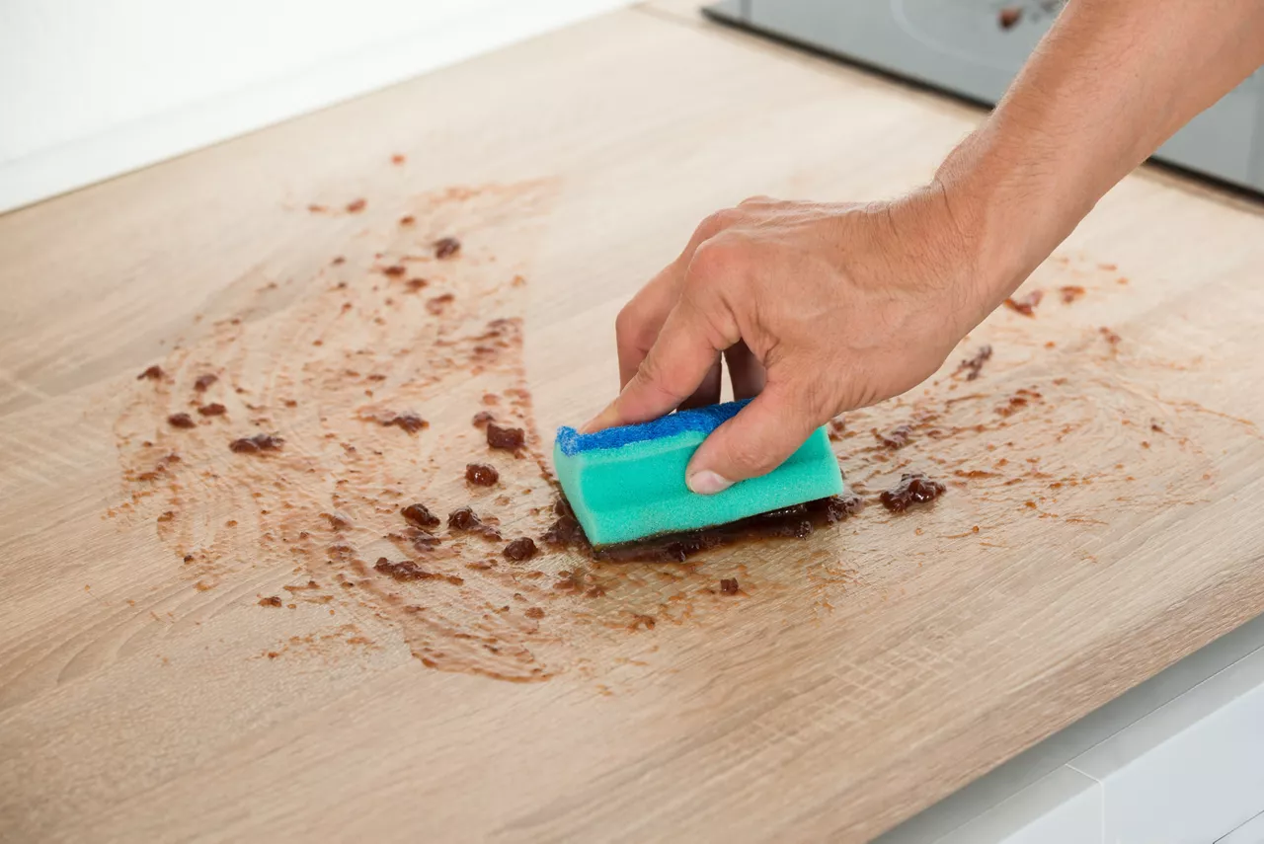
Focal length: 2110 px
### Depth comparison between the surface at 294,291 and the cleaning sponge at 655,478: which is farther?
The surface at 294,291

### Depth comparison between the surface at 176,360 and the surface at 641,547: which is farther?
The surface at 176,360

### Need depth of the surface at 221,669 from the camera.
Roughly 65.7 cm

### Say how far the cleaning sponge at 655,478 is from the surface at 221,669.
Roughly 14.9 cm

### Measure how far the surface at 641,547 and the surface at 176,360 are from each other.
Roughly 23.4 cm

